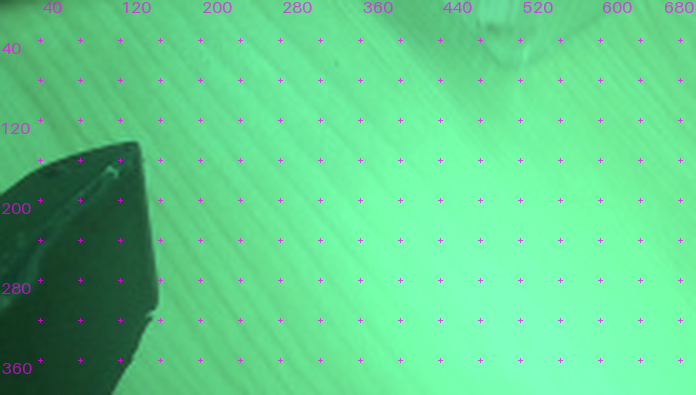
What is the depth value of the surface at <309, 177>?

Around 8.8 inches

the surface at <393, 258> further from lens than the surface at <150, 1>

No

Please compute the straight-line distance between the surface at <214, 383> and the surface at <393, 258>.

Around 2.3 inches

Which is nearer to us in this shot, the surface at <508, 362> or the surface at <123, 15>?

The surface at <508, 362>

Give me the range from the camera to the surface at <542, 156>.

Around 8.7 inches

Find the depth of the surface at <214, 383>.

Around 8.0 inches

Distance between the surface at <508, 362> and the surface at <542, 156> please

Around 2.5 inches

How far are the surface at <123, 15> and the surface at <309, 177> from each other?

Around 3.4 inches

